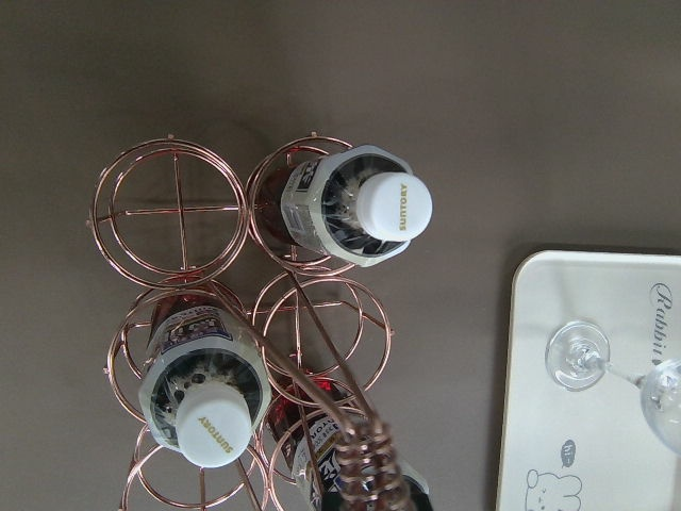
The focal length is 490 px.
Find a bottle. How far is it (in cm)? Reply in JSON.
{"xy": [355, 204], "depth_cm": 23.7}
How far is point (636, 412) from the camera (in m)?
0.510
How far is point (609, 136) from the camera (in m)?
0.483
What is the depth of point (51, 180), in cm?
39.0
